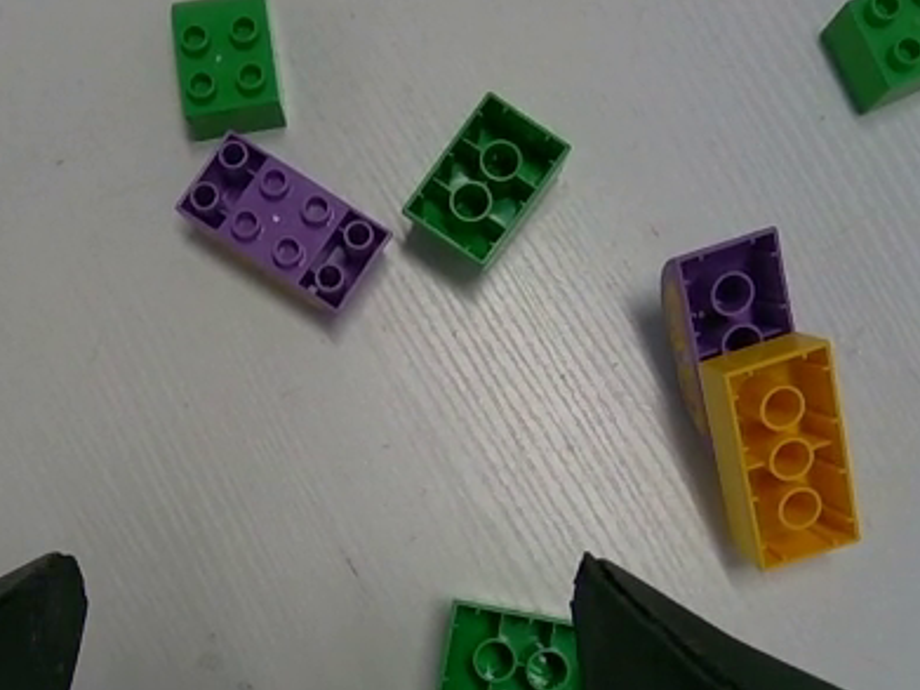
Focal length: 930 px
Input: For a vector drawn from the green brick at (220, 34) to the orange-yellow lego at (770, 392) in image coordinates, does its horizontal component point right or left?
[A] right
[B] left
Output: A
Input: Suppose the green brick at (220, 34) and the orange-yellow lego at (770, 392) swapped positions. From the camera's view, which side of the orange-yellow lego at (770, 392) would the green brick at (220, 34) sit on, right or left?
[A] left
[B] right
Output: B
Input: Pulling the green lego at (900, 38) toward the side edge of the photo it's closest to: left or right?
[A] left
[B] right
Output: B
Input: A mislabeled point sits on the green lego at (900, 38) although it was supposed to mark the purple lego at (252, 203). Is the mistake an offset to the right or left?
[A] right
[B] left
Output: A
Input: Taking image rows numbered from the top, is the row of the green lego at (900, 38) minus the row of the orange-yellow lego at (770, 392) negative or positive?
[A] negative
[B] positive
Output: A
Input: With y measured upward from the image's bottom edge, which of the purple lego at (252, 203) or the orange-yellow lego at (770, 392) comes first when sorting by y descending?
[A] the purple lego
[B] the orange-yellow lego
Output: A
